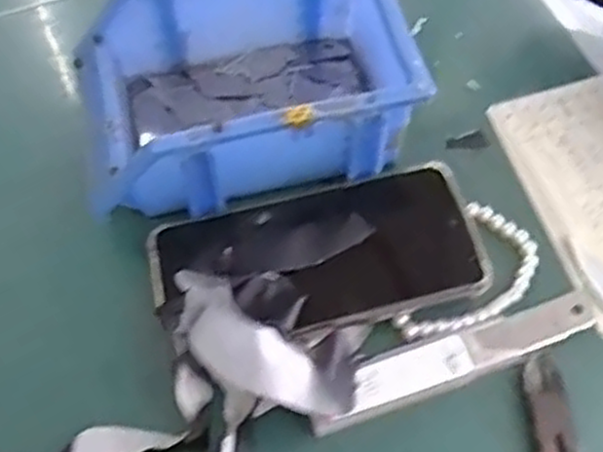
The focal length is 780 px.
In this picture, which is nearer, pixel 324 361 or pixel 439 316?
pixel 324 361

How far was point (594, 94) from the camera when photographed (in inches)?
18.52

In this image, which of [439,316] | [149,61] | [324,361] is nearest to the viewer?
[324,361]

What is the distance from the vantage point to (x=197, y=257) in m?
0.398

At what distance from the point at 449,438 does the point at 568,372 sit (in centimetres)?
7.2

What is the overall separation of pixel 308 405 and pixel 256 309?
0.051 m

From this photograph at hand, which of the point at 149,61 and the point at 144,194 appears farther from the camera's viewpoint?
the point at 149,61

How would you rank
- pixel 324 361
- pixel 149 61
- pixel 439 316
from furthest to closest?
1. pixel 149 61
2. pixel 439 316
3. pixel 324 361

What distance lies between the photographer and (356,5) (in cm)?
47.5

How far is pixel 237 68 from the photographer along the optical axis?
47.8cm

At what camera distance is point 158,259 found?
16.19 inches

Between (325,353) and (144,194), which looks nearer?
(325,353)

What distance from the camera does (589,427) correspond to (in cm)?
39.6

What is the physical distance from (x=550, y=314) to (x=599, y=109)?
14.3 centimetres

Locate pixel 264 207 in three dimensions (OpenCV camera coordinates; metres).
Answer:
(-0.020, -0.010, 0.418)

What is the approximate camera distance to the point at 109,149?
398mm

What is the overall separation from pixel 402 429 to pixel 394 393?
1.7 centimetres

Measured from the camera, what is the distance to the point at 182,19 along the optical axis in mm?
443

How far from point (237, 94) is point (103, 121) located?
0.091 m

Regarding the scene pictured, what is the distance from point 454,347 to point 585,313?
0.074 metres

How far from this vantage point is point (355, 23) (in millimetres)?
491

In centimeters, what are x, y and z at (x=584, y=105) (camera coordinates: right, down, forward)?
(17.1, -7.3, 46.7)

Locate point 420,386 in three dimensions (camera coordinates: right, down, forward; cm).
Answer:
(5.6, 7.5, 37.8)
